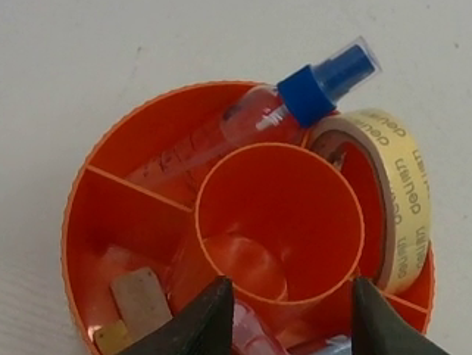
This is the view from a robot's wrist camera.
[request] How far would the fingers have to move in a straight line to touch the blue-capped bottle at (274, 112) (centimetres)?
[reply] 11.0 centimetres
